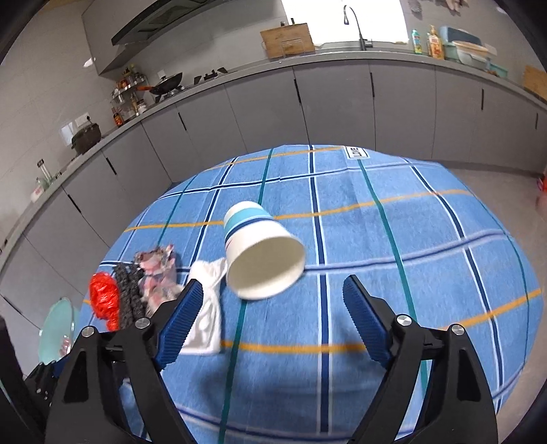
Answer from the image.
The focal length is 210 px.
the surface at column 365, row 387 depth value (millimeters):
108
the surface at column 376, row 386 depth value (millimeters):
106
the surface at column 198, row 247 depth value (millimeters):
266
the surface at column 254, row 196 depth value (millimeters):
311
